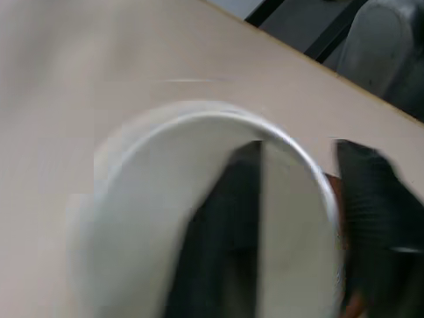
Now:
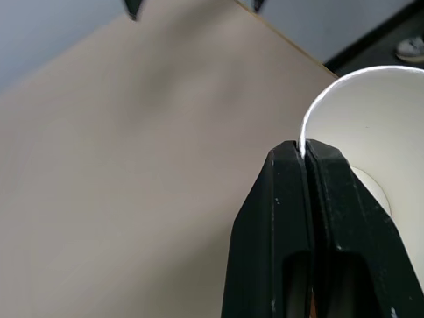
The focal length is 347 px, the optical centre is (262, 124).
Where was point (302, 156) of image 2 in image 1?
on the gripper
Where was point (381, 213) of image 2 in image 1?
on the gripper
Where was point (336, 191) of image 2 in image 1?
on the gripper
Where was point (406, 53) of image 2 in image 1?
out of view
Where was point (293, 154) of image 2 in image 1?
on the gripper
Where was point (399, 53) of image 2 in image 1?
out of view
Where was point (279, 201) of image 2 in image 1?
on the gripper
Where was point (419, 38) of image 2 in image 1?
out of view
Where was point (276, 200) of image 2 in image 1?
on the gripper
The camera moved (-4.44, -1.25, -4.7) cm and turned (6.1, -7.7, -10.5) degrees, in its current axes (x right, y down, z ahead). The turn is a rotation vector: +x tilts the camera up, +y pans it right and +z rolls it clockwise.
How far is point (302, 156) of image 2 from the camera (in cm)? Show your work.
Same point in image 1: it moves with the camera, so can't triangulate
Estimated depth ≈ 8.3 cm
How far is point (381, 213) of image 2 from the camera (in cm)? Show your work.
Same point in image 1: it moves with the camera, so can't triangulate
Estimated depth ≈ 6.5 cm
